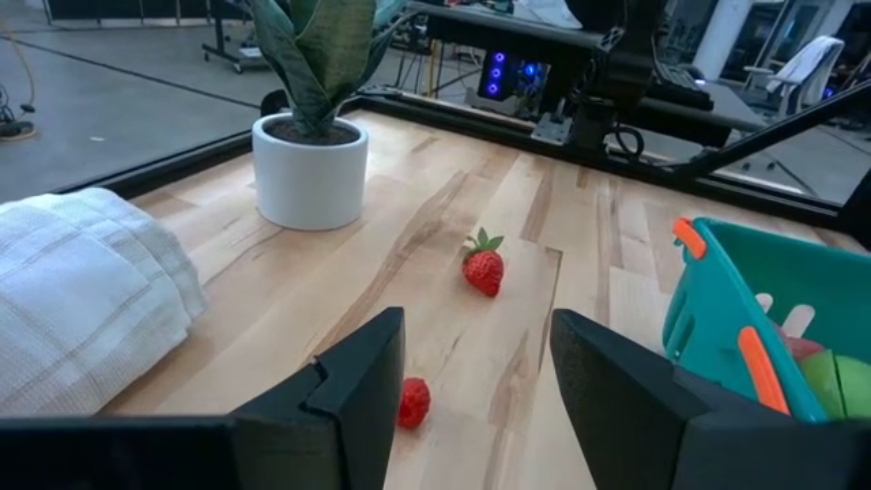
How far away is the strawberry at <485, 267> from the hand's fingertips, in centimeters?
roughly 26.8 centimeters
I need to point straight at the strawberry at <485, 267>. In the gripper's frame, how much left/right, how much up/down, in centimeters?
right: 2.7 centimeters, down: 8.8 centimeters
